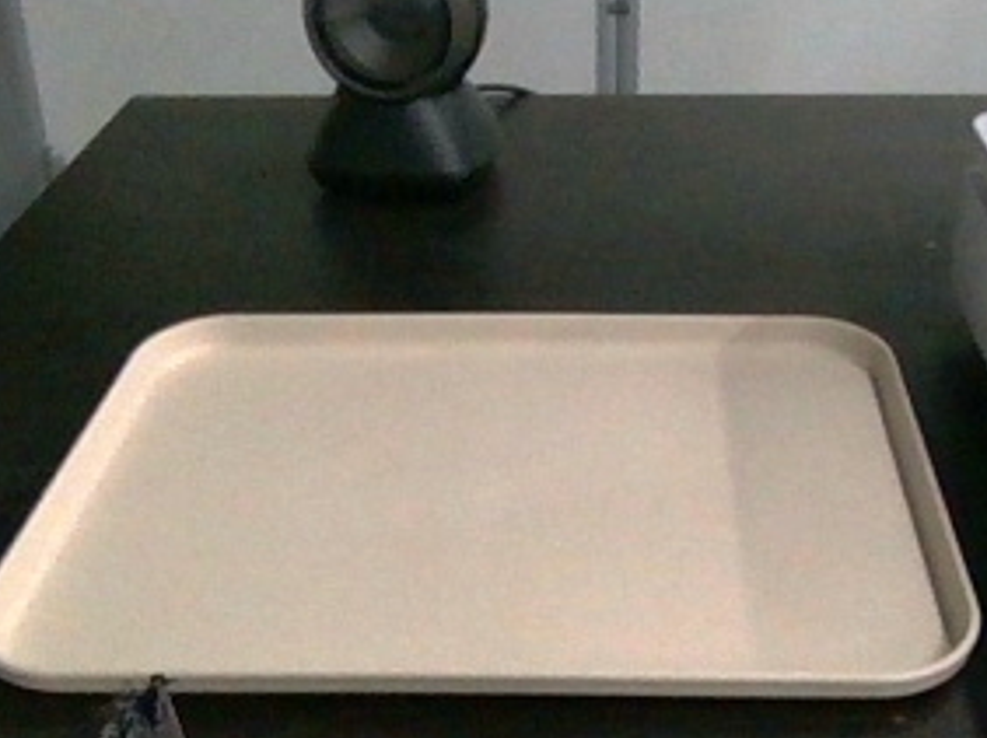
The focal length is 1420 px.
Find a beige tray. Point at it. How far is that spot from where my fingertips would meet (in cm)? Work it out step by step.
Where the fingertips would meet: pixel (744, 725), depth ≈ 10.0 cm
Beige tray: pixel (561, 505), depth ≈ 49.5 cm
Forward = object depth − fingertip depth = 49.5 − 10.0 = 39.5 cm
Right of the fingertips ≈ -3.0 cm
Down from the fingertips ≈ 1.2 cm
Distance = √(forward² + right² + down²) = √(39.5² + (-3.0)² + 1.2²) = 39.6 cm
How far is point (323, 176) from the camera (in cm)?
73.7
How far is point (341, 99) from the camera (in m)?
0.736
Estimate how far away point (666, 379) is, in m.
0.566
